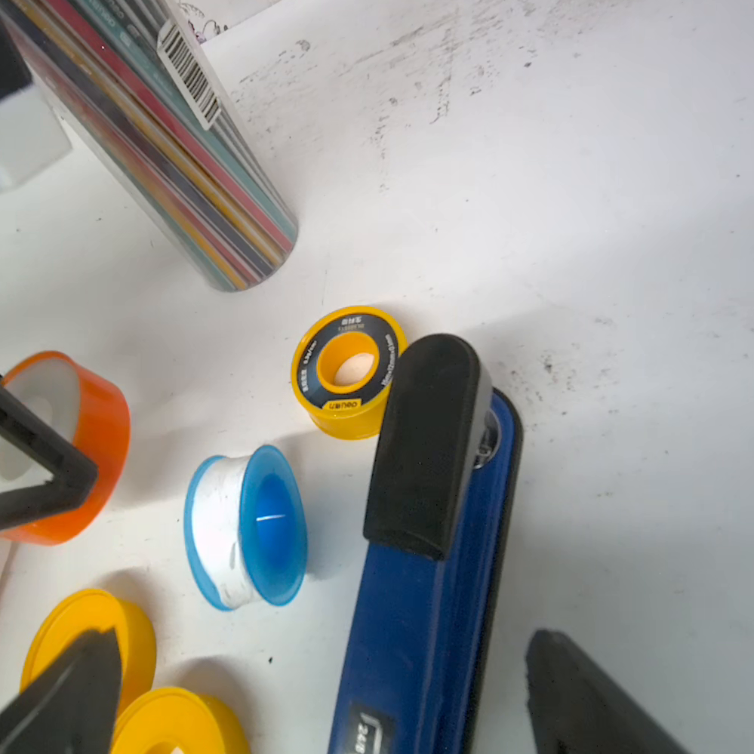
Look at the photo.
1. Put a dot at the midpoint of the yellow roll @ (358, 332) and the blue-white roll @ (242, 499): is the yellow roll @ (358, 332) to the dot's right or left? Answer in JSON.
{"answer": "right"}
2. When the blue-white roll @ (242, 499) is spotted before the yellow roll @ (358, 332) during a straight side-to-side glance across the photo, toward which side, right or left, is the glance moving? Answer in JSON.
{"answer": "right"}
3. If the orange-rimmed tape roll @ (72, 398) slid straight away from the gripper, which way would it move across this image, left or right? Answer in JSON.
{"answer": "left"}
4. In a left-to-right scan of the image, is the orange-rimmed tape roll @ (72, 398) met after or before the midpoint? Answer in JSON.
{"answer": "before"}
